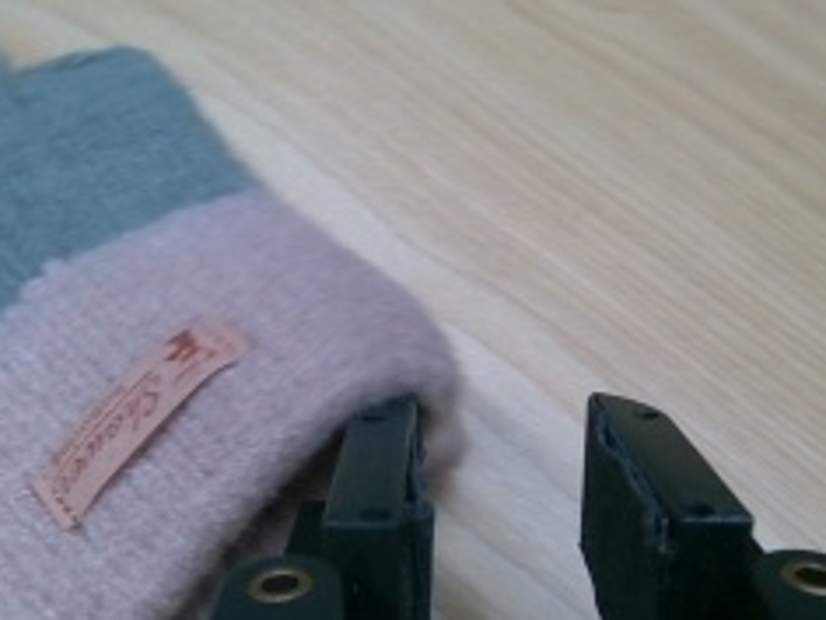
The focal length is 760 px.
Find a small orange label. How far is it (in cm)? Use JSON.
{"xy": [208, 345], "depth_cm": 12.5}
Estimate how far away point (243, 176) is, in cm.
16.6
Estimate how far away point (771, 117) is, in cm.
19.6
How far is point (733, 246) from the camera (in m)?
0.177
